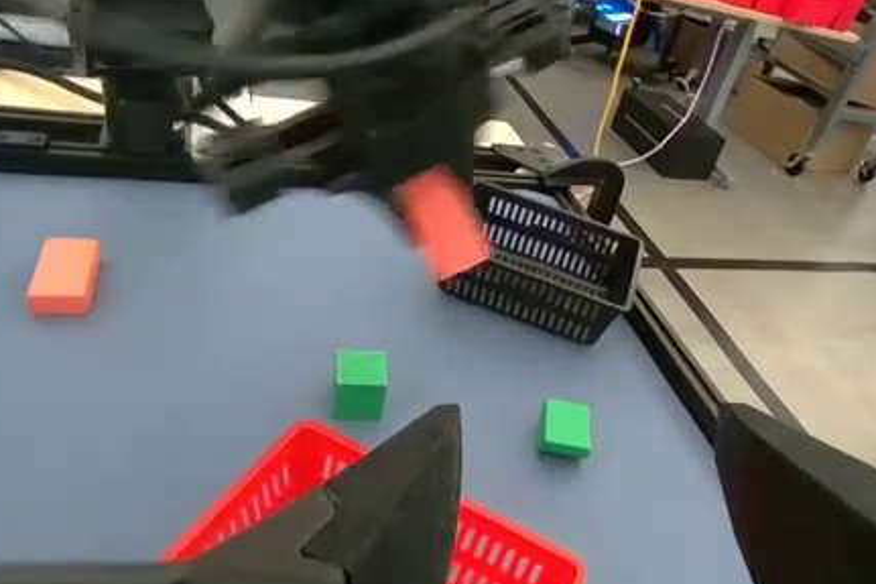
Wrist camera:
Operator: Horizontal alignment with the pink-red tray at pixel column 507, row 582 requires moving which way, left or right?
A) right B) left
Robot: B) left
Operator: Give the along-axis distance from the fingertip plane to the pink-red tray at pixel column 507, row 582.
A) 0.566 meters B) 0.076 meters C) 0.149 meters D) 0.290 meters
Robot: C) 0.149 meters
